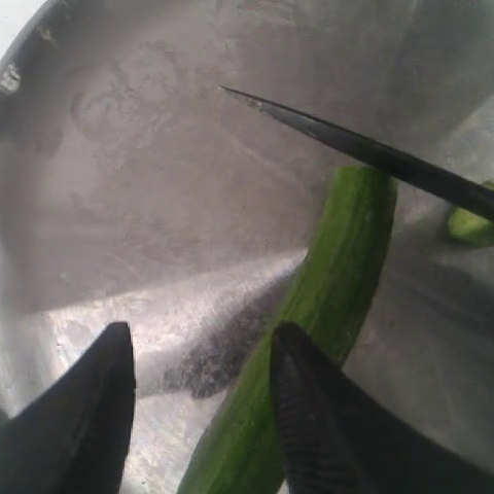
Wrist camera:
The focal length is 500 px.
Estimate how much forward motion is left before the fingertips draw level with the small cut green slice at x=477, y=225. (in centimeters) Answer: 4.6 cm
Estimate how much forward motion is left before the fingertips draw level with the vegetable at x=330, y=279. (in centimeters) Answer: 3.1 cm
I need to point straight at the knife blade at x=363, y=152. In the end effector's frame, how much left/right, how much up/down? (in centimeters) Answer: 5.6 cm to the right and 3.4 cm up
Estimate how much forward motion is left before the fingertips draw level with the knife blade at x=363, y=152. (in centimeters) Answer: 7.1 cm
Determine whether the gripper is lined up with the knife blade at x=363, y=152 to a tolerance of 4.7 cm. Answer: No
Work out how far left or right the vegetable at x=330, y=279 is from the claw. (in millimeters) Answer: 37 mm to the right
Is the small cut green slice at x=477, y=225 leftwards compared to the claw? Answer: No
